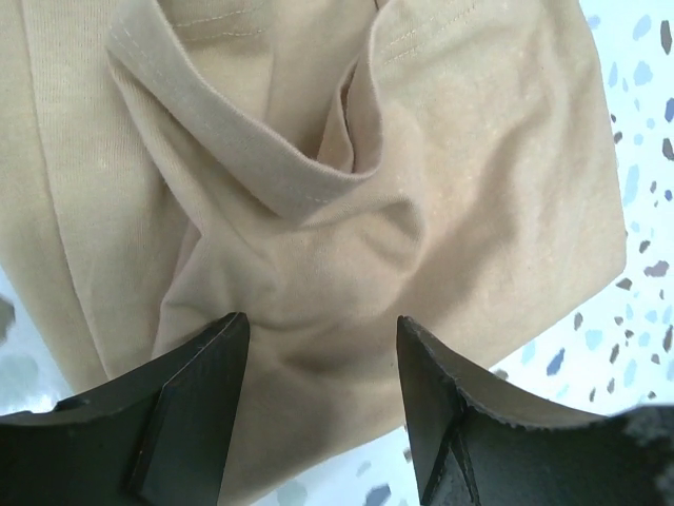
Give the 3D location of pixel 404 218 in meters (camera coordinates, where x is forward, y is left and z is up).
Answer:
(0.168, -0.025, 0.015)

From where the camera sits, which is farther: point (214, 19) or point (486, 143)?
point (486, 143)

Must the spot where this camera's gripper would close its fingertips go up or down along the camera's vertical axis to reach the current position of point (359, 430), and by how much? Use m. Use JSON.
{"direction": "down", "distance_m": 0.047}

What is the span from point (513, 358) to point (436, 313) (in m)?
0.081

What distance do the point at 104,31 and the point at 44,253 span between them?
0.224 feet

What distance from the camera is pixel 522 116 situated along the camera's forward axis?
0.195 meters

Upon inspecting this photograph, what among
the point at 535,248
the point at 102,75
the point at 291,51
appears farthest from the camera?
the point at 535,248

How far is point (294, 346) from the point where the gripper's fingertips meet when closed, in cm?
1.7

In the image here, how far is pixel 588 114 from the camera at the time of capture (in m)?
0.216

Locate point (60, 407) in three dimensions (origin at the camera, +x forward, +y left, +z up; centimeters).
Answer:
(7.1, 5.0, -2.6)

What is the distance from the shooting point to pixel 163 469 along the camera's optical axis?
0.255 ft

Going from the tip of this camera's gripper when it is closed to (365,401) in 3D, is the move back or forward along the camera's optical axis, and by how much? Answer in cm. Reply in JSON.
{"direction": "forward", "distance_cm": 1.9}

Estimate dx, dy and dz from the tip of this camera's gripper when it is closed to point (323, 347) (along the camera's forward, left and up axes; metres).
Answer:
(0.012, 0.000, -0.011)

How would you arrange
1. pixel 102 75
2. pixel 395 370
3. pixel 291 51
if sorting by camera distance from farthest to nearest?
pixel 395 370
pixel 291 51
pixel 102 75

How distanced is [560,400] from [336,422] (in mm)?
168

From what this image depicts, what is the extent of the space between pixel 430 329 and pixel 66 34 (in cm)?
16.2

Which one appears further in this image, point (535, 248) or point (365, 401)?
point (535, 248)

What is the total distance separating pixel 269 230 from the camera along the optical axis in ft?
0.476

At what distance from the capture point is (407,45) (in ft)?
0.538

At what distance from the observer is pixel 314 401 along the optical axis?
16.0cm

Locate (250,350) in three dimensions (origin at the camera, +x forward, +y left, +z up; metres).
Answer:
(0.151, 0.035, -0.035)

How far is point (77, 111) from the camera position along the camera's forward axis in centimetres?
12.1

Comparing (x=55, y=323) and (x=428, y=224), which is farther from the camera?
(x=428, y=224)

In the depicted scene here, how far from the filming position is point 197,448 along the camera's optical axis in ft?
0.315

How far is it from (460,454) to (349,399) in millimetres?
96

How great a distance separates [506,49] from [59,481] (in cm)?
21.4

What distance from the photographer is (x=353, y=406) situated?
0.165 m
